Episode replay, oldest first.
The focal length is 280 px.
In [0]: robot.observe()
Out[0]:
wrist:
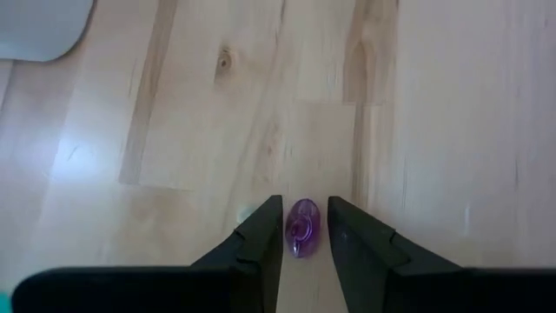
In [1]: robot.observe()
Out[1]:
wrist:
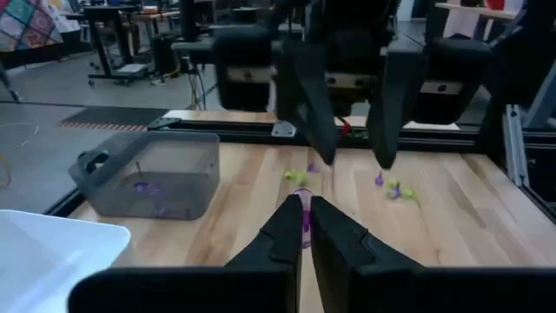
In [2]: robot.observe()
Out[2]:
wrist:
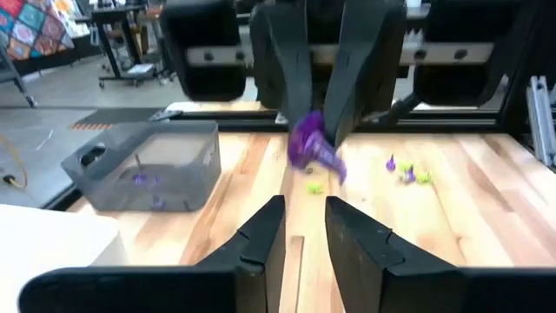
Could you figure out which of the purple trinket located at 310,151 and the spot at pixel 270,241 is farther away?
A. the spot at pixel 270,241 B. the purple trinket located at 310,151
B
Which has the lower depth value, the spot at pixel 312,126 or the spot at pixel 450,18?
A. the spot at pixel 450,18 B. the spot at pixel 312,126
B
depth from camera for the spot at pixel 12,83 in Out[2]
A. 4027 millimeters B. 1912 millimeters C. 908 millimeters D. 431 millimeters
A
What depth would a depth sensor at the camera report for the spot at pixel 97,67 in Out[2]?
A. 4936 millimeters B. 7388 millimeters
A
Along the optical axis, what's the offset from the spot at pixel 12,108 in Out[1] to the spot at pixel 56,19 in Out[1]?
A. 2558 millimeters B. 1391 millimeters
B
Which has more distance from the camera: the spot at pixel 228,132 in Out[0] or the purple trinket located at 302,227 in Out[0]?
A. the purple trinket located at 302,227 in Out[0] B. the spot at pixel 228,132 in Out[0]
B
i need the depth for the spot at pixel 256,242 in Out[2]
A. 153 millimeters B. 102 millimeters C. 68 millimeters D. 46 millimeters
C
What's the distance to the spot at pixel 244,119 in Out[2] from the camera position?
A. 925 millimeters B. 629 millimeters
B
